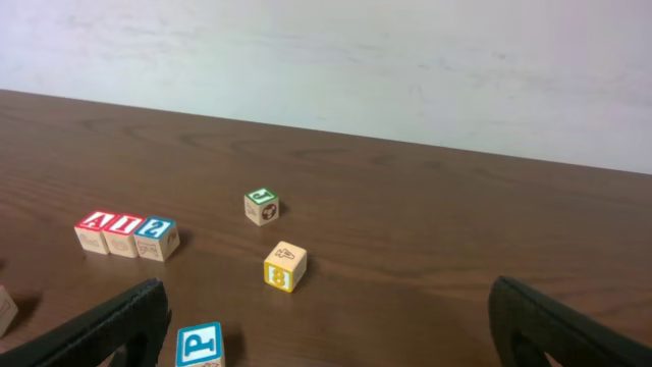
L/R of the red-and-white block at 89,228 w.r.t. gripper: left
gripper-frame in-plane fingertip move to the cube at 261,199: left: 7.3 cm; down: 10.5 cm
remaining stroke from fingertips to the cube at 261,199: 26.7 cm
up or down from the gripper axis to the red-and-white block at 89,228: down
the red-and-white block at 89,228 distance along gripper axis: 20.0 cm
